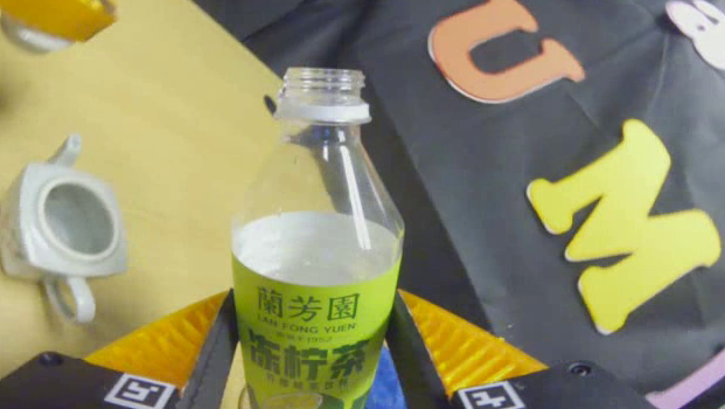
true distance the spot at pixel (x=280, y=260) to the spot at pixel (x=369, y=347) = 5.5 cm
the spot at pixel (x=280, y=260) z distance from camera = 11.5 cm
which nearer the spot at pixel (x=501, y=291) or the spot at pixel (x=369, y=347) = the spot at pixel (x=369, y=347)
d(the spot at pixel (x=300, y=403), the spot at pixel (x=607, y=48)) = 93.8 cm
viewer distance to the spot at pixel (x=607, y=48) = 66.8 cm
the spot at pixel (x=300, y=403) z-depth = 13.6 cm
